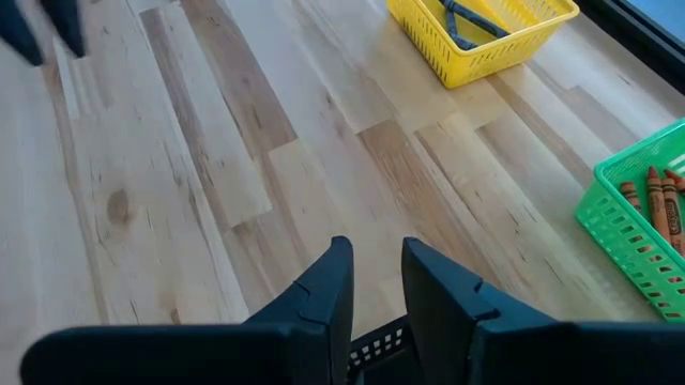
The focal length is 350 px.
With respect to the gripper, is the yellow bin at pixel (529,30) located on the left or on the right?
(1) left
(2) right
2
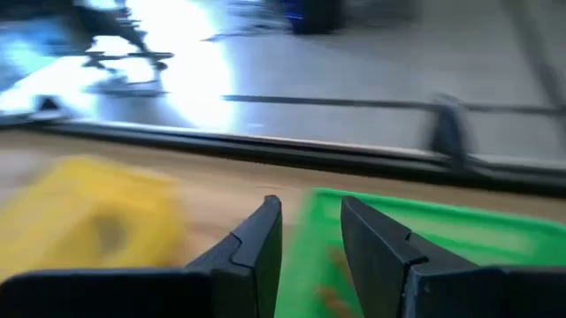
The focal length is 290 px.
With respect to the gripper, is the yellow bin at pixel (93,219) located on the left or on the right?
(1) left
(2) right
1
